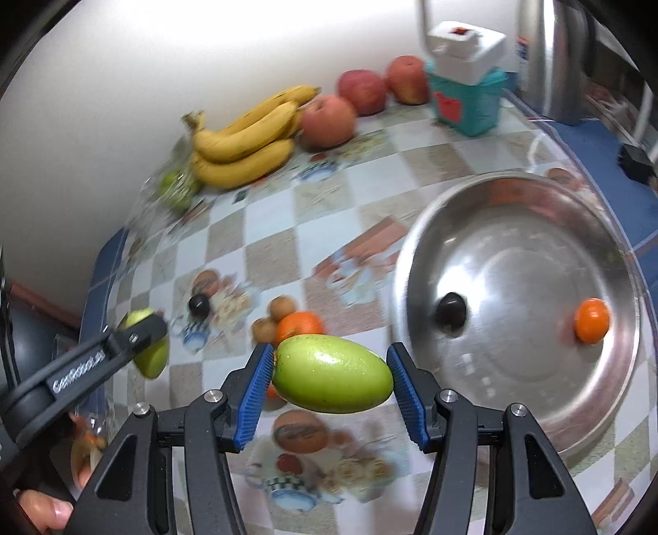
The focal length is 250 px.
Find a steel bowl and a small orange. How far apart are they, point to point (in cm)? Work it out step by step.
Steel bowl: pixel (513, 242), depth: about 17.7 cm
Small orange: pixel (302, 322), depth: about 18.8 cm
Gap in the image plane: about 19.3 cm
Depth gap = 18.8 - 17.7 = 1.1 cm
Total distance = sqrt(gap in the image plane^2 + depth gap^2) = sqrt(19.3^2 + 1.1^2) = 19.3 cm
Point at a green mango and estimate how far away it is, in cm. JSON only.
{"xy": [320, 372], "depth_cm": 9.4}
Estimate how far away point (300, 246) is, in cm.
25.0
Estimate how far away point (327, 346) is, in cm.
10.2
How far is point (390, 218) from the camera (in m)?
0.227
